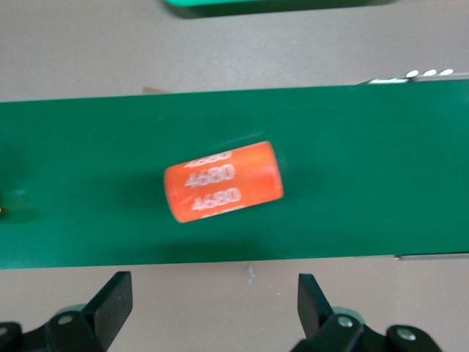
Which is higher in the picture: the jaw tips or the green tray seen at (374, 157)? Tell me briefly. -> The green tray seen at (374, 157) is higher in the picture.
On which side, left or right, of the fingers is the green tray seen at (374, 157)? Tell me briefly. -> For the green tray seen at (374, 157), it's right.
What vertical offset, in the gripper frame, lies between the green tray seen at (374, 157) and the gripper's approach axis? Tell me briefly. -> Offset is 2.7 inches up.
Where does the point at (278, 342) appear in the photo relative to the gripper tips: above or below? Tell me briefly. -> In the photo, the point at (278, 342) is below the gripper tips.
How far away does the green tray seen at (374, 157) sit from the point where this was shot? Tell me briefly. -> Around 9.3 inches.
